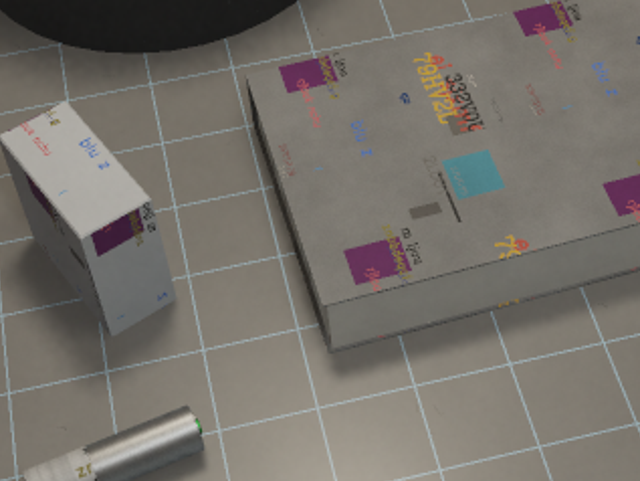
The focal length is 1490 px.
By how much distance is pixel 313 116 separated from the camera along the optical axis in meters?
0.632

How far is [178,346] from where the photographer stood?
0.603m

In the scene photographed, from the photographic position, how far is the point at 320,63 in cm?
65.2

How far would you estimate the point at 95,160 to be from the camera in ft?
1.907

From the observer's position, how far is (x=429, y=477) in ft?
1.823

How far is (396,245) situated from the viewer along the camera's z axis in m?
0.585
